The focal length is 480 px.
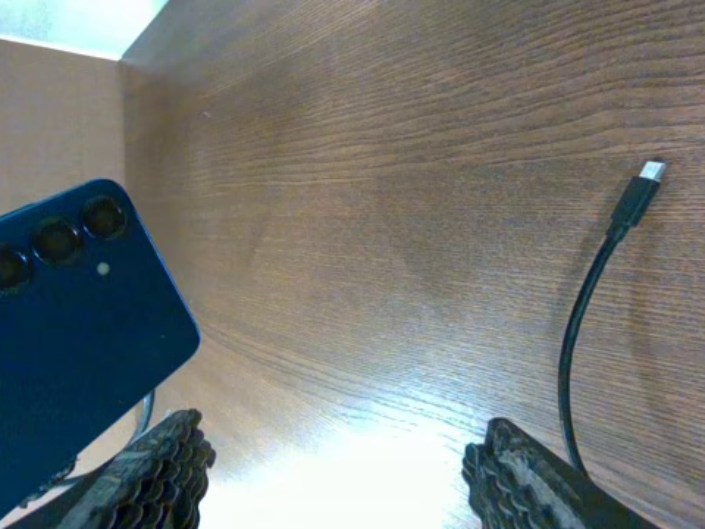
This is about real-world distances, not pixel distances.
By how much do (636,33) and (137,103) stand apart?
733mm

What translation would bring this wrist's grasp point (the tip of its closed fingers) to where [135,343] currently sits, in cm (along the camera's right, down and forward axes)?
(-7.5, -0.6, 7.3)

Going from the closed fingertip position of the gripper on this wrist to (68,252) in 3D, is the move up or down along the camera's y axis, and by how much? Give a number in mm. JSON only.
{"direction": "up", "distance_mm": 39}

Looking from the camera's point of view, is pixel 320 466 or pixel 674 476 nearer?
pixel 674 476

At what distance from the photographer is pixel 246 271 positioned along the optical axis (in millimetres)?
466

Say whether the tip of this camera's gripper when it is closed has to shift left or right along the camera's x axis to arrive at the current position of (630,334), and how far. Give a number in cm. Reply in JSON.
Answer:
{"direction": "right", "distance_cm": 11.4}

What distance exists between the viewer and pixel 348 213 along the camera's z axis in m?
0.334

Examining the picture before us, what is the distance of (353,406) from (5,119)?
71.6 centimetres

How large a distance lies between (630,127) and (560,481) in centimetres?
17.1

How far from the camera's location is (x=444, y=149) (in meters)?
0.265

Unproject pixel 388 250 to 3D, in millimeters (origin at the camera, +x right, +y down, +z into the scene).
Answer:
(23, -9, 303)

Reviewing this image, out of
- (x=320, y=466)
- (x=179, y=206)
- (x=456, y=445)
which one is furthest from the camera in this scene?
(x=179, y=206)

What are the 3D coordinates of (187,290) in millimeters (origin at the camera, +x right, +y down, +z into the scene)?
(-209, 32, 599)

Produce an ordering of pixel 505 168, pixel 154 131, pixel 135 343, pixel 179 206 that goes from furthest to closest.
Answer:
pixel 154 131 > pixel 179 206 > pixel 505 168 > pixel 135 343

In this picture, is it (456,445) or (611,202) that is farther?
(456,445)

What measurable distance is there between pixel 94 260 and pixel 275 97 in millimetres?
286

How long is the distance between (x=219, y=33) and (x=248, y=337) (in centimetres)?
31.5

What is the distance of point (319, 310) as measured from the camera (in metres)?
0.368

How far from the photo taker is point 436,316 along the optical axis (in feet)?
0.900

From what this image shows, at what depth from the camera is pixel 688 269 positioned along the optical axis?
17.7 centimetres

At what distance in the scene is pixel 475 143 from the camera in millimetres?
248

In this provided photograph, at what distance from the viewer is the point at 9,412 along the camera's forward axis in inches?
5.57

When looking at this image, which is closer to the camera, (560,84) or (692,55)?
(692,55)

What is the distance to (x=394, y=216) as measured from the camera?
0.978 feet

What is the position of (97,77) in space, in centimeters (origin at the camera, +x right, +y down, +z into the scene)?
(-42.6, -31.3, 78.1)

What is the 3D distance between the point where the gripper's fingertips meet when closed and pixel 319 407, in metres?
0.291
